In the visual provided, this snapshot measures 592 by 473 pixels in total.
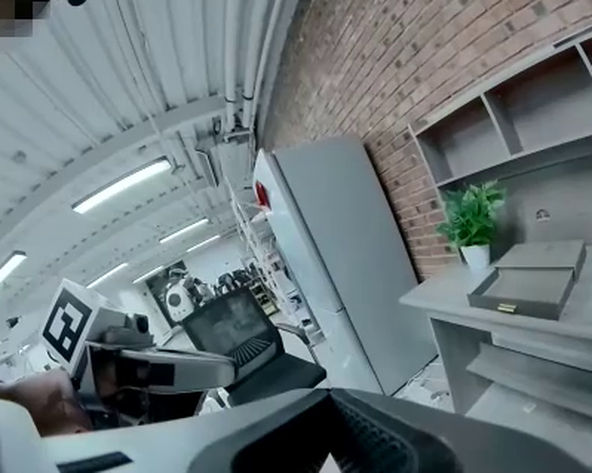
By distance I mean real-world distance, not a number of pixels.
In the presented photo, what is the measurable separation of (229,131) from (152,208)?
2.285 metres

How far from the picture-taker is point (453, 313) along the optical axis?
519 millimetres

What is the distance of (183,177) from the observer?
12.103 ft

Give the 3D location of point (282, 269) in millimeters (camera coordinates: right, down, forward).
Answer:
(-154, 362, 2509)

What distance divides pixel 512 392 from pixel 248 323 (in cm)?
153.3

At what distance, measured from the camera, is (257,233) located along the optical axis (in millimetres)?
2490

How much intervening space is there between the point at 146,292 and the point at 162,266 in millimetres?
614

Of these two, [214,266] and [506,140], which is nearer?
[506,140]

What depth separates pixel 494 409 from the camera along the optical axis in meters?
0.593

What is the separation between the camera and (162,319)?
3.827 meters

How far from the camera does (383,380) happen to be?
1038mm

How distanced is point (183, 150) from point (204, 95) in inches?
37.76

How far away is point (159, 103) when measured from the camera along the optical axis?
2.022 metres

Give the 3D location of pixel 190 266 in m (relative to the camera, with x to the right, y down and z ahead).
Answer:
(-1.907, 0.482, 3.915)

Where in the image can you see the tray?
(530,289)

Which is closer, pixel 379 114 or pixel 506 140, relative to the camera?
pixel 506 140

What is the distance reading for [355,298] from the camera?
1.061m

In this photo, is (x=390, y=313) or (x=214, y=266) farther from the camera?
(x=214, y=266)
